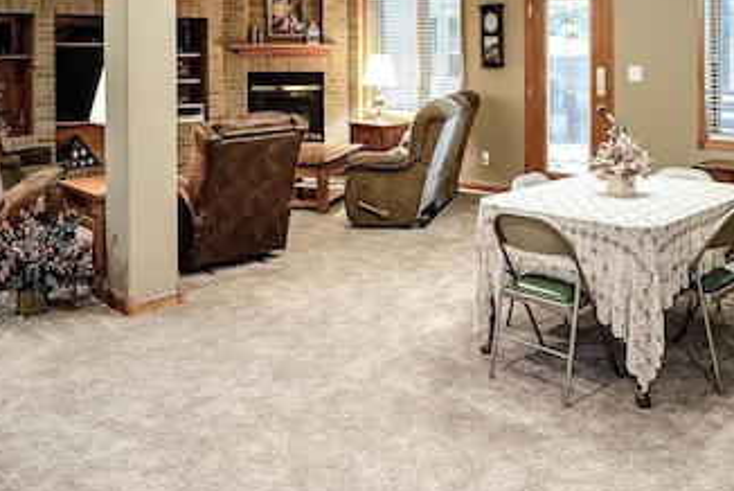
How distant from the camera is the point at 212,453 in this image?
341 cm

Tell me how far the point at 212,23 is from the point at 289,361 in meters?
6.58

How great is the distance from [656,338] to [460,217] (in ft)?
14.4

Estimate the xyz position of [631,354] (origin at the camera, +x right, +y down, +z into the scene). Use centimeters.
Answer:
(107, 44, 360)

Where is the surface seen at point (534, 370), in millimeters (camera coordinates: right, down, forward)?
(765, 563, 4104)

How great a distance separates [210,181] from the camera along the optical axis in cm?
574

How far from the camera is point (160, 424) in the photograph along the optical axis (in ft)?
12.1

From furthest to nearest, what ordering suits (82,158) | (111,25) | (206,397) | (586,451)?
(82,158) > (111,25) > (206,397) > (586,451)

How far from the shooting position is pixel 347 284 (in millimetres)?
5733

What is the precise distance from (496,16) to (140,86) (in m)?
4.43

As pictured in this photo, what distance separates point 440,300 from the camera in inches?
209

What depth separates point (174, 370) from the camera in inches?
170

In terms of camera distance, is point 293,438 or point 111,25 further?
point 111,25

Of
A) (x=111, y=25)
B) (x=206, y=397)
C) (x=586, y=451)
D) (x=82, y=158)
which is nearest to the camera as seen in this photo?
(x=586, y=451)

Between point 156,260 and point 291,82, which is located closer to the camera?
point 156,260

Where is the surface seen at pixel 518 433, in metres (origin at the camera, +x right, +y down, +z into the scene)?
(0.58, 0.71, 3.46)

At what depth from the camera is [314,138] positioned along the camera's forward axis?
10.3m

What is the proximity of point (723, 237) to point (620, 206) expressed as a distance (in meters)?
0.49

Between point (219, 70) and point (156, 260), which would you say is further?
point (219, 70)

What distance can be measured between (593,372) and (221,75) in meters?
7.17

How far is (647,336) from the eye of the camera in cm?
358

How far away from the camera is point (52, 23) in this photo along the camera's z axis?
907 cm

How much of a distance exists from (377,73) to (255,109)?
1.69m
